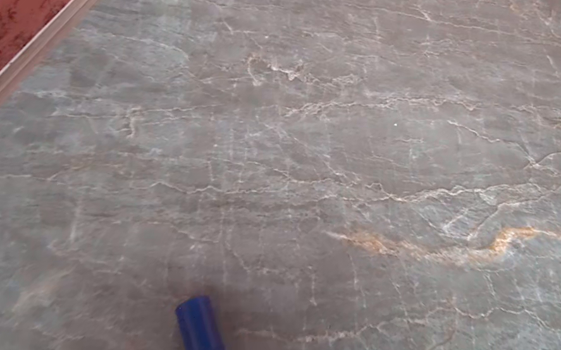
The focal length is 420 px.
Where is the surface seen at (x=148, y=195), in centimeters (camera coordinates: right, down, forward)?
(-7.2, 1.0, 23.3)

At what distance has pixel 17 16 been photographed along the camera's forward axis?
1.097ft

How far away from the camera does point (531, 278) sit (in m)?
0.232

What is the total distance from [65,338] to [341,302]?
0.128 metres

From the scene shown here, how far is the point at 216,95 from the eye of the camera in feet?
0.914

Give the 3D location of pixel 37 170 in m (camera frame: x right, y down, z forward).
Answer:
(-0.134, -0.002, 0.233)

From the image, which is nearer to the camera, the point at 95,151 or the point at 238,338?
the point at 238,338

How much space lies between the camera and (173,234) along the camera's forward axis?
8.74 inches

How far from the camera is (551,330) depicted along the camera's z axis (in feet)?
0.714

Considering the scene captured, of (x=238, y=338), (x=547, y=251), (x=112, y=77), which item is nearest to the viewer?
(x=238, y=338)

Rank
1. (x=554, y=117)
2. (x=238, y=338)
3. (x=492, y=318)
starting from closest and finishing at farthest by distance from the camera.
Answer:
1. (x=238, y=338)
2. (x=492, y=318)
3. (x=554, y=117)

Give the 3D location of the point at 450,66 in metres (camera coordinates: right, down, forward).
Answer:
(0.127, -0.077, 0.320)

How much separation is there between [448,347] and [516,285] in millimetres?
54

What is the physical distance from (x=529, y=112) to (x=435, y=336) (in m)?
0.179

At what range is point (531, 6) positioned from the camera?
0.373m

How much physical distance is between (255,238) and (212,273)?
0.028 metres

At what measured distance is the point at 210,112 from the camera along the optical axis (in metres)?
0.270

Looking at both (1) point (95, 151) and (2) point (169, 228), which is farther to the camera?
(1) point (95, 151)

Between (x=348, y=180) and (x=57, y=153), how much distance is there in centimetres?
16.8

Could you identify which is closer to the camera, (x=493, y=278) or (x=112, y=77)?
(x=493, y=278)

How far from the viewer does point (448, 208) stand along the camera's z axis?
251 millimetres

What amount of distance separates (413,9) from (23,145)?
30.2 cm

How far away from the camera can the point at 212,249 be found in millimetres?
220
